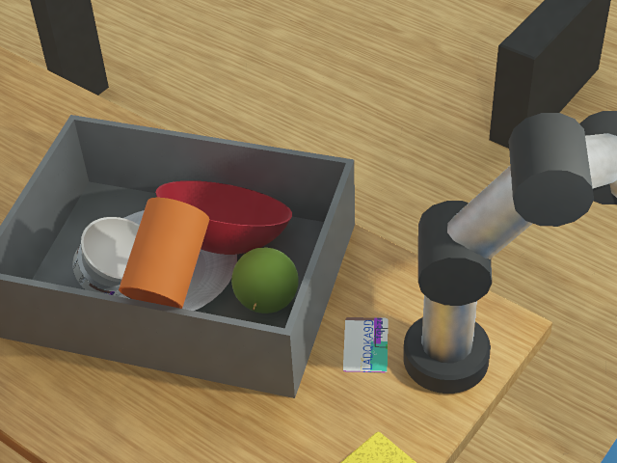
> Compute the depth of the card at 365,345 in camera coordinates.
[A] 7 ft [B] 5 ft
[B] 5 ft
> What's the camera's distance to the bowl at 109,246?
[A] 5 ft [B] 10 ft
[A] 5 ft
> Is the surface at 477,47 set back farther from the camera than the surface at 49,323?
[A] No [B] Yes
[B] Yes
